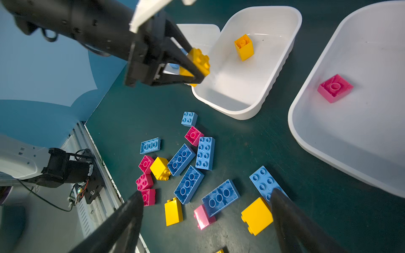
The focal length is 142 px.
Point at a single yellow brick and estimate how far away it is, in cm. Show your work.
Location: (243, 47)
Opposite edges: (238, 38), (250, 56)
Size in the image = √((250 - 238)² + (56 - 38)²) = 22 px
True size ≈ 5.1 cm
Distance = focal length · true size / size in the image = 142 · 5.1 / 22 = 32.9 cm
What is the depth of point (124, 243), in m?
0.078
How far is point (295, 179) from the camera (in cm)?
23.4
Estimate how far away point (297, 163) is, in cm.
24.1
